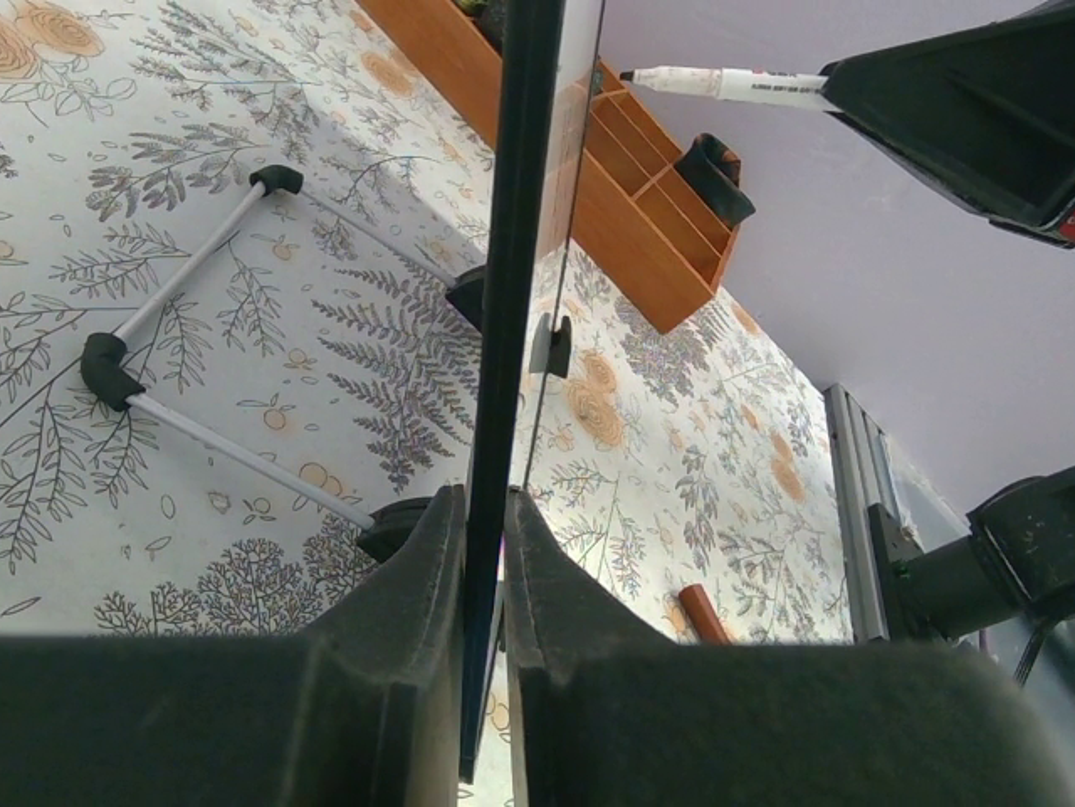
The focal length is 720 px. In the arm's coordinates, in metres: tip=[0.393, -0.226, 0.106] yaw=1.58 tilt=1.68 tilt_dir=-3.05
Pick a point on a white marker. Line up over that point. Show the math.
White marker: at (729, 84)
Spot straight below the gripper: (265, 692)
Error right in the picture ≈ 0.045 m
Error up in the picture ≈ 0.161 m
Picture right, in the arm's axes = (cos(yaw), sin(yaw)) = (cos(1.58), sin(1.58)) = (-0.009, 1.000)
Picture up, in the arm's axes = (-sin(yaw), cos(yaw)) = (-1.000, -0.009)
Move = error right × picture right + error up × picture up = 0.045 × (-0.009, 1.000) + 0.161 × (-1.000, -0.009) = (-0.161, 0.044) m
New position = tip + move = (0.393, -0.226) + (-0.161, 0.044) = (0.232, -0.182) m
Length of the move = √((-0.161)² + 0.044²) = 0.167 m
Lined up already (within 0.02 m)? 0.167 ≥ 0.02, so no
